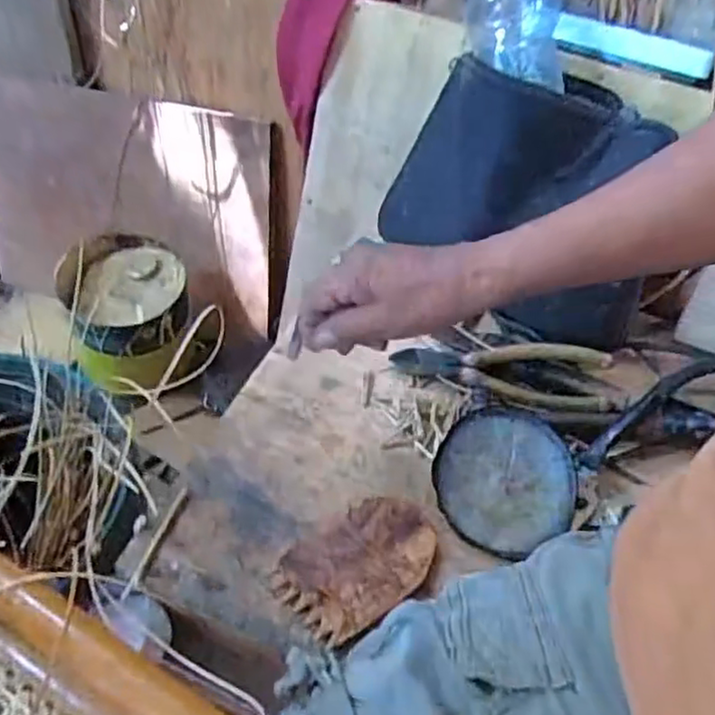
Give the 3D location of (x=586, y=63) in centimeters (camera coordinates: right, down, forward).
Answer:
(20.1, -25.8, 59.4)

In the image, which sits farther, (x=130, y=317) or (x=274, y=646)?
(x=130, y=317)

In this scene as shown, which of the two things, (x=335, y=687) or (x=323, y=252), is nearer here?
(x=335, y=687)

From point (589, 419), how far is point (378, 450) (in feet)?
0.527

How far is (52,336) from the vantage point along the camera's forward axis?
1075 millimetres

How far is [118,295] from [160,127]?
235 mm

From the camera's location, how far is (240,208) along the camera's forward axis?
92.8 centimetres

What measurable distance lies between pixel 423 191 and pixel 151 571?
364mm

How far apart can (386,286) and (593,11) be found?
0.404 metres

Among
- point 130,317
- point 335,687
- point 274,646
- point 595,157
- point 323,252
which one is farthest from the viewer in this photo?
point 130,317

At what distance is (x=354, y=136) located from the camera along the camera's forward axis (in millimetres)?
682

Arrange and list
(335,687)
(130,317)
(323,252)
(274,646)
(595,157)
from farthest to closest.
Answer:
(130,317)
(323,252)
(595,157)
(274,646)
(335,687)

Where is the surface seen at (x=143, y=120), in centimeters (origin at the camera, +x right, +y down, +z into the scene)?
(-28.8, -31.8, 90.8)

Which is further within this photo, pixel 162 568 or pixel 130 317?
pixel 130 317

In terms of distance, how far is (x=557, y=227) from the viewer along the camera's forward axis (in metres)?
0.384

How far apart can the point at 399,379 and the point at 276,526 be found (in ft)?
0.510

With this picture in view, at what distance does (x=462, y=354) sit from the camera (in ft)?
1.777

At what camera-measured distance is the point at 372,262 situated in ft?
1.351

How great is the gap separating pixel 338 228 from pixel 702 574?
0.538 meters

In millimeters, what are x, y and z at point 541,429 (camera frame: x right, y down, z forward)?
(128, 50, 471)

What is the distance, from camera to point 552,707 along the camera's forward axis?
0.965 feet

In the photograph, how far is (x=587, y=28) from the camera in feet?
1.938

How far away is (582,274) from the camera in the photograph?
0.400 m
